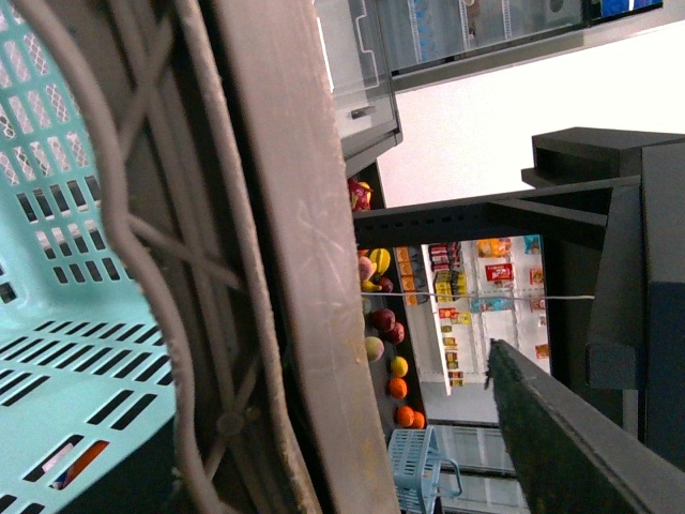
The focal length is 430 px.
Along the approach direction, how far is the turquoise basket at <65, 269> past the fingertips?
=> Roughly 18.2 cm ahead of the tips.
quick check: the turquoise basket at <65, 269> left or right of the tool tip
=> Confirmed: left.
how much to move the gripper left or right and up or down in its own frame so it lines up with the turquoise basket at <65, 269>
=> Shift 20.6 cm left and 8.7 cm down.
